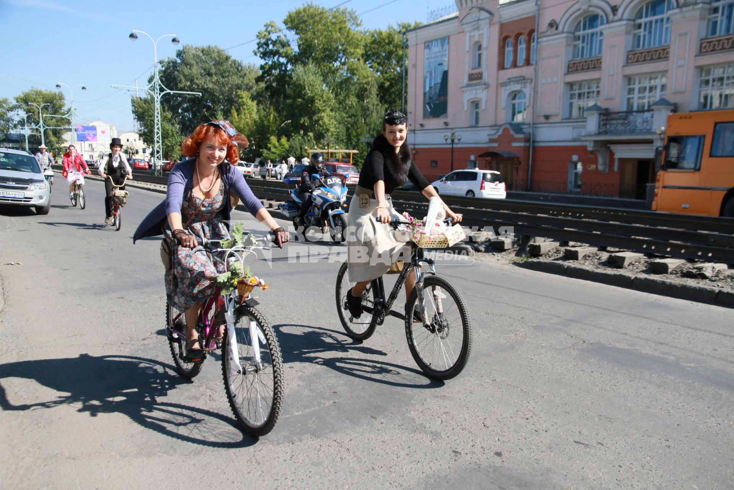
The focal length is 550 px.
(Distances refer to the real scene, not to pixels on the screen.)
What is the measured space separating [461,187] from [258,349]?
1046 inches

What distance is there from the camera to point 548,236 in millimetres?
9953

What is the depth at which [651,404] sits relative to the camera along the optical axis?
3.71 m

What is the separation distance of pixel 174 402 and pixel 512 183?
120 ft

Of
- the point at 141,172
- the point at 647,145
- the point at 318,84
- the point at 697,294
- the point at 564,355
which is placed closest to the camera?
the point at 564,355

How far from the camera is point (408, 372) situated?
166 inches

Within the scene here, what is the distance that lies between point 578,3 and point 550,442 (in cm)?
3653

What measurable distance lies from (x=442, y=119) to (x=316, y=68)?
16.9 metres

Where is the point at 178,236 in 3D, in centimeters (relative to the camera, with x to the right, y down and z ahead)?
(-106, -5, 308)

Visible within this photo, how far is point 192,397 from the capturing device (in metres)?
3.74

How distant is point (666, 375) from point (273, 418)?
10.1 ft

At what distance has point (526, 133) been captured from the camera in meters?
37.2

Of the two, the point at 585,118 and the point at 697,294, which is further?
the point at 585,118

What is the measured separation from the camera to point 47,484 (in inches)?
108

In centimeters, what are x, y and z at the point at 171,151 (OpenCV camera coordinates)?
(-2015, -965, 5631)

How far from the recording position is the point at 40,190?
45.9 ft

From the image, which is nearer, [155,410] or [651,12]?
[155,410]

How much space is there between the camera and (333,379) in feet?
13.4

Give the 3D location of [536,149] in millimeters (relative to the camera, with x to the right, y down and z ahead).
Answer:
(11519, -6491, 36969)

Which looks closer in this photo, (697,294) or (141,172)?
(697,294)

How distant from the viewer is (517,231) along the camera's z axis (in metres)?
10.3

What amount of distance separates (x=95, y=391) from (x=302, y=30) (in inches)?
2295

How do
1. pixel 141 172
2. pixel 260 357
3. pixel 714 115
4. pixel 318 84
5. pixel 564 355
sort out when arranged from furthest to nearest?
pixel 318 84, pixel 141 172, pixel 714 115, pixel 564 355, pixel 260 357
